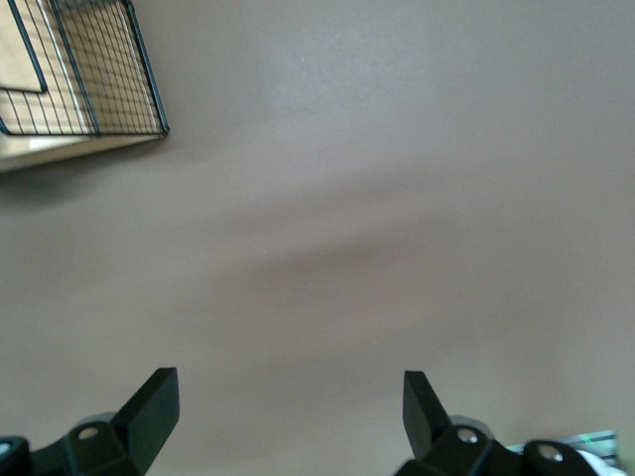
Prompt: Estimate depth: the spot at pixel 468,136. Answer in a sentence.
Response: The spot at pixel 468,136 is at a depth of 46.8 cm.

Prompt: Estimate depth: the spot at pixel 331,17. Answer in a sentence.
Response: The spot at pixel 331,17 is at a depth of 43.9 cm.

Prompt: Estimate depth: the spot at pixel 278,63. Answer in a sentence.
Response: The spot at pixel 278,63 is at a depth of 45.5 cm.

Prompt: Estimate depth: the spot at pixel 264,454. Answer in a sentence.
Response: The spot at pixel 264,454 is at a depth of 61.3 cm.

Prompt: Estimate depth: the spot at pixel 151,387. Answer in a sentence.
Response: The spot at pixel 151,387 is at a depth of 13.1 cm.

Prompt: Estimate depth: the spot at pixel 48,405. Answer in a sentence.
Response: The spot at pixel 48,405 is at a depth of 60.5 cm.

